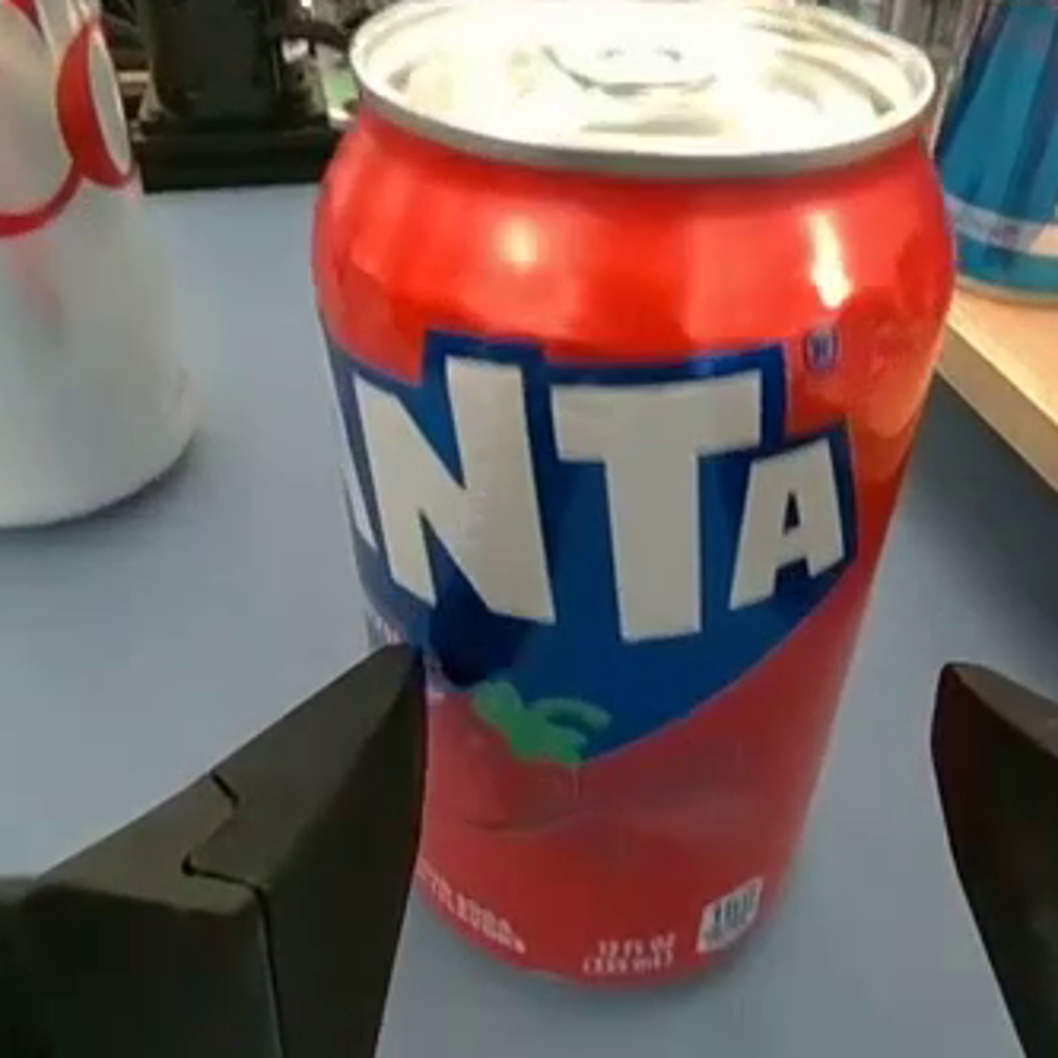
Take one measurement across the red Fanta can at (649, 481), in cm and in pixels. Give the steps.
True size: about 5.7 cm
Opposite edges: (347, 481), (897, 481)
Size in the image = 897 - 347 = 550 px
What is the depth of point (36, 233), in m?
0.184
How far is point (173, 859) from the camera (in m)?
0.063
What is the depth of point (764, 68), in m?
0.097
